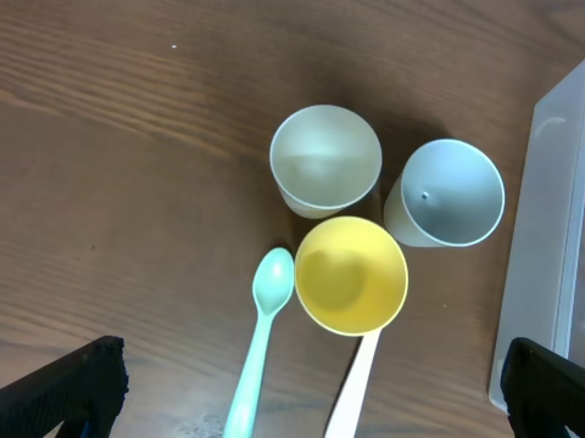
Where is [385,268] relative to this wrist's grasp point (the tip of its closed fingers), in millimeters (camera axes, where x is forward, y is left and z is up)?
(195, -66, -3)

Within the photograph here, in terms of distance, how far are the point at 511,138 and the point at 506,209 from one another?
2.90 inches

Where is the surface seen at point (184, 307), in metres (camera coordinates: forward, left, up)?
(0.327, 0.088, -0.072)

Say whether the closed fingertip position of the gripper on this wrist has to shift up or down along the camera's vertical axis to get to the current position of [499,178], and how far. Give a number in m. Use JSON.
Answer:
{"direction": "up", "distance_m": 0.063}

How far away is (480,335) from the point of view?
336 millimetres

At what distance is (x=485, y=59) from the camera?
1.292ft

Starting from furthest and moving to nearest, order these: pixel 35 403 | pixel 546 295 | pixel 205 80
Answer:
1. pixel 205 80
2. pixel 546 295
3. pixel 35 403

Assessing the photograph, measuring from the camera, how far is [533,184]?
339 mm

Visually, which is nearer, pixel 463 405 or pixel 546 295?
pixel 546 295

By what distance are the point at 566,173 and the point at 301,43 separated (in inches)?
10.18

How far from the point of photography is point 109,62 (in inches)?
14.50

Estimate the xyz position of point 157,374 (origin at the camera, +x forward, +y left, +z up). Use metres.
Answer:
(0.315, 0.106, -0.123)

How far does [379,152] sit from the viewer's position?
0.903ft

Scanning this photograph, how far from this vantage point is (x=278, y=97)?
37.1cm

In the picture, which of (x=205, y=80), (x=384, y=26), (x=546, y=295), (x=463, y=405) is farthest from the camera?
(x=384, y=26)

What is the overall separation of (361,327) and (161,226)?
0.613ft

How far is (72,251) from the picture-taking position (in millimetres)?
331

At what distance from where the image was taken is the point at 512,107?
384 millimetres

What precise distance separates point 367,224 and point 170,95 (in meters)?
0.223

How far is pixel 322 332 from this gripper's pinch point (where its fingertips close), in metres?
0.242

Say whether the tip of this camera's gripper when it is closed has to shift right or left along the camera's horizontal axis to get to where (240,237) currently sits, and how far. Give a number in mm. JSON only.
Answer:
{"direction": "left", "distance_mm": 47}

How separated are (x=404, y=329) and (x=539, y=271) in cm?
11.5

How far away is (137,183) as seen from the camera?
346 millimetres

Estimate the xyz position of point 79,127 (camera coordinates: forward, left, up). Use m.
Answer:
(0.354, 0.187, 0.081)

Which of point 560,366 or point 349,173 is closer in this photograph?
point 560,366

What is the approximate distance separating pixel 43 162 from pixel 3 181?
0.035m
